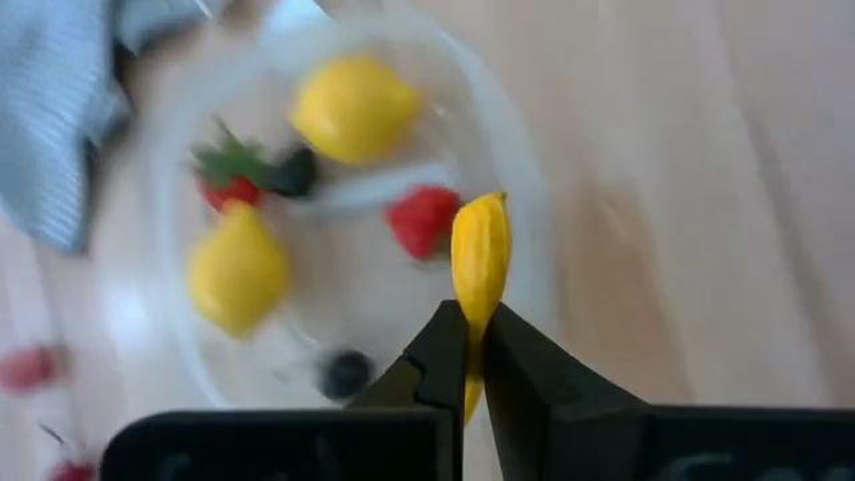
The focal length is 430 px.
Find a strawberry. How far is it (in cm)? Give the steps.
Position in the image: (420, 214)
Endpoints: (398, 240), (458, 194)
Apparent size = sqrt((458 - 398)**2 + (240 - 194)**2) = 76 px
Real size ~ 3.5 cm
Depth = focal length * real size / apparent size = 430 * 3.5 / 76 = 19.8 cm
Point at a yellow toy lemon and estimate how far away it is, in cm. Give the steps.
Position in the image: (354, 111)
Endpoints: (315, 148), (392, 70)
Apparent size = sqrt((392 - 315)**2 + (148 - 70)**2) = 110 px
Real size ~ 5.3 cm
Depth = focal length * real size / apparent size = 430 * 5.3 / 110 = 20.7 cm
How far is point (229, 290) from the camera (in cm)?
21.1
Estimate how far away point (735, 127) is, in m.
0.201
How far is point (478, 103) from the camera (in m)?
0.236
